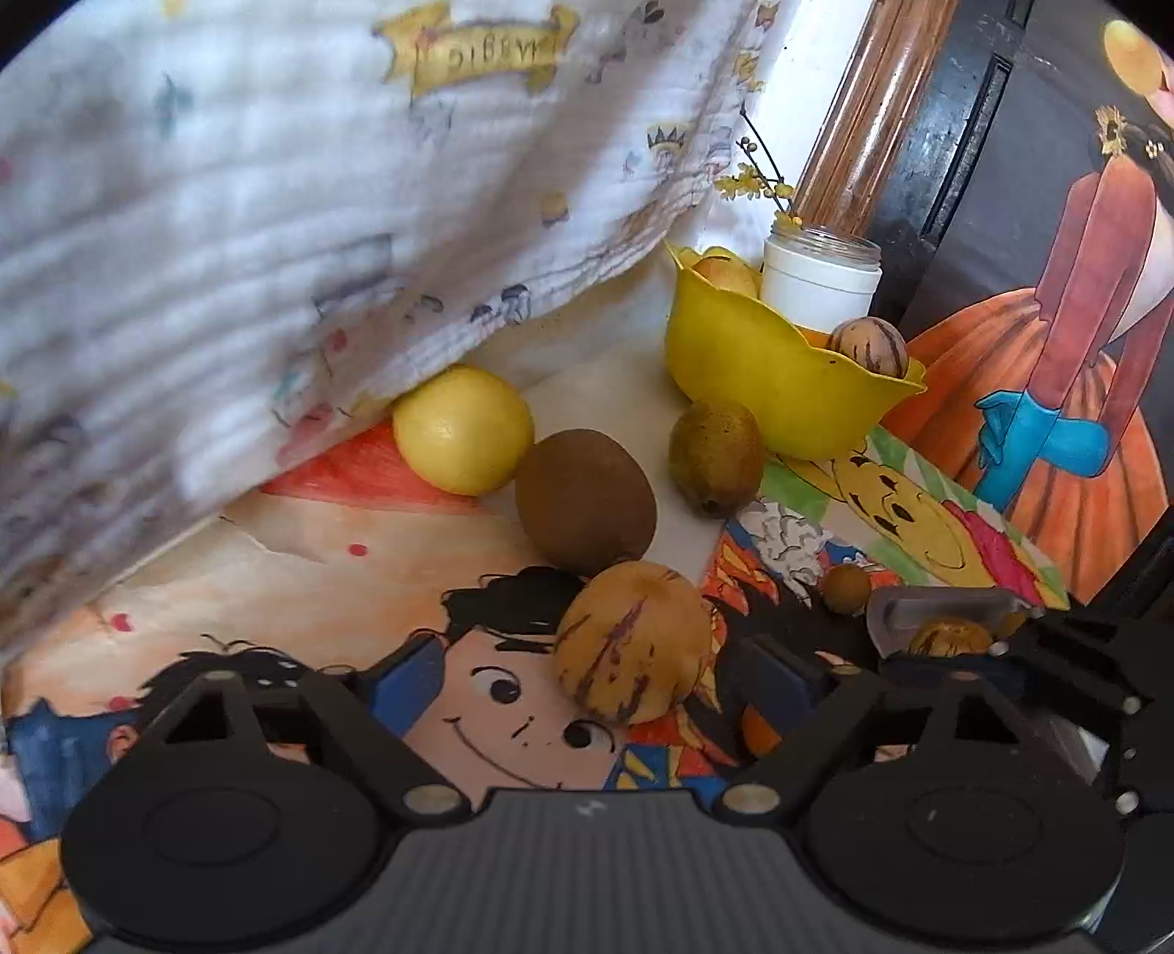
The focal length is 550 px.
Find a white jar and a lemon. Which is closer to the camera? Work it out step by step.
White jar: at (821, 276), depth ≈ 29.1 cm
Lemon: at (462, 428), depth ≈ 20.4 cm
Compare the depths: 20.4 < 29.1
Answer: lemon
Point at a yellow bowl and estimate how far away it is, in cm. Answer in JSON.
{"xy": [813, 402], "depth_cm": 30.7}
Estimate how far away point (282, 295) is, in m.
0.095
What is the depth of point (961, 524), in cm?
40.9
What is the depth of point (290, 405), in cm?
12.6
